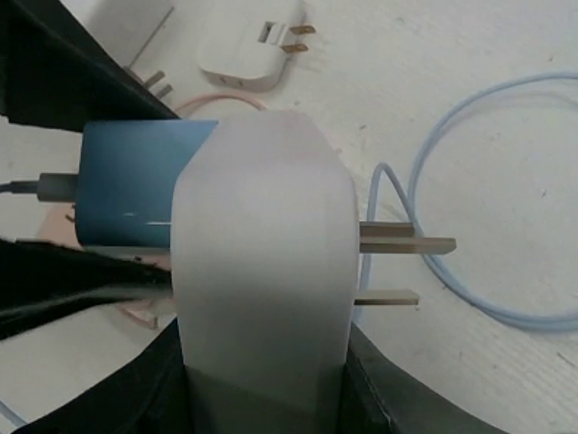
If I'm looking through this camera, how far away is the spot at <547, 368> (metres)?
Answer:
About 0.267 metres.
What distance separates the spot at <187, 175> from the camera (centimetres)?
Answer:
Maybe 9.6 centimetres.
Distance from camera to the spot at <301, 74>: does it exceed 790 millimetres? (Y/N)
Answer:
N.
